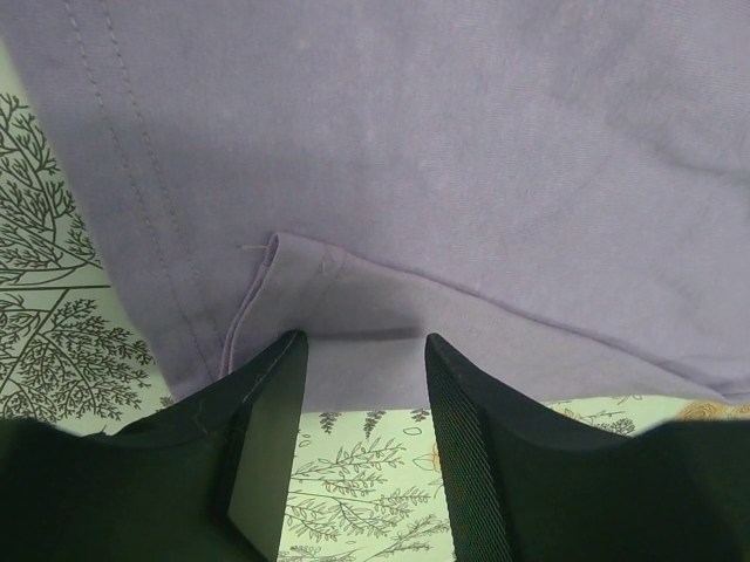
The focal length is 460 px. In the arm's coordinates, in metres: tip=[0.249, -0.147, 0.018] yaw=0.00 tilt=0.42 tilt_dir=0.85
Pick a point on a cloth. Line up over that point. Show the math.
Cloth: pixel (540, 157)
Going straight down, the gripper lands at: (359, 335)
Error right in the image ≈ 0.055 m
Error up in the image ≈ 0.055 m
Image right, in the arm's axes = (cos(yaw), sin(yaw)) = (cos(0.00), sin(0.00)) = (1.000, 0.000)
Image up, in the arm's axes = (-sin(yaw), cos(yaw)) = (0.000, 1.000)
Move = error right × image right + error up × image up = 0.055 × (1.000, 0.000) + 0.055 × (0.000, 1.000) = (0.055, 0.055) m
Goal = tip + move = (0.249, -0.147) + (0.055, 0.055) = (0.304, -0.092) m
Length of the move = √(0.055² + 0.055²) = 0.078 m
Lined up already (within 0.02 m)? 0.078 ≥ 0.02, so no
